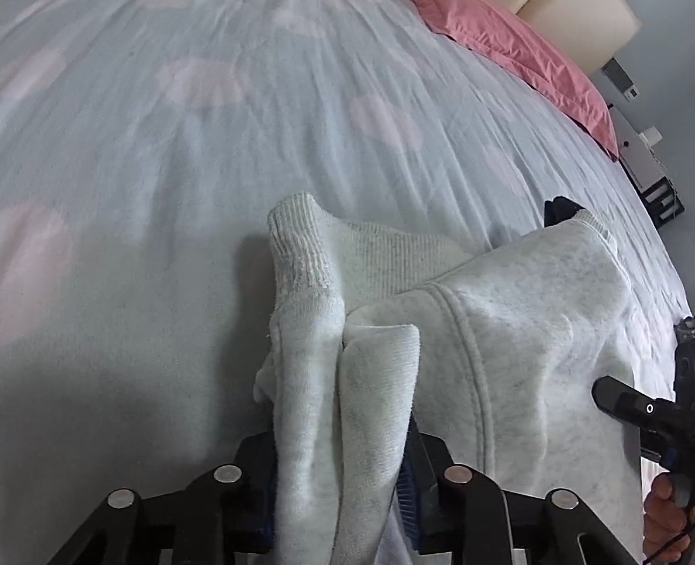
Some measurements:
Estimate the camera's range to the spot at (171, 519). Round it. Write numbers in words. Answer: Six centimetres
Camera-to-spot at (175, 58) range? Round it. Write numbers in words. Answer: Twenty-one centimetres
Depth comparison between the spot at (434, 417) and the spot at (388, 396): which is farther? Answer: The spot at (434, 417)
How much distance separates the camera from the spot at (194, 219)? Round it. Write numbers in words. Answer: Fifteen centimetres
Kindly provide the distance between the spot at (175, 58) and the spot at (194, 219). Round it. Write numbers in words. Answer: Sixteen centimetres
How far back from the lens is the spot at (131, 169)? Round it. Write numbers in words. Answer: Fifteen centimetres
At what distance from the camera does the spot at (330, 509) appear? Round it. Write numbers in words. Answer: Eight centimetres
How much distance lies between the spot at (434, 417) and the spot at (131, 169), point to point? Round it. Write numbers in words. Answer: Eighteen centimetres
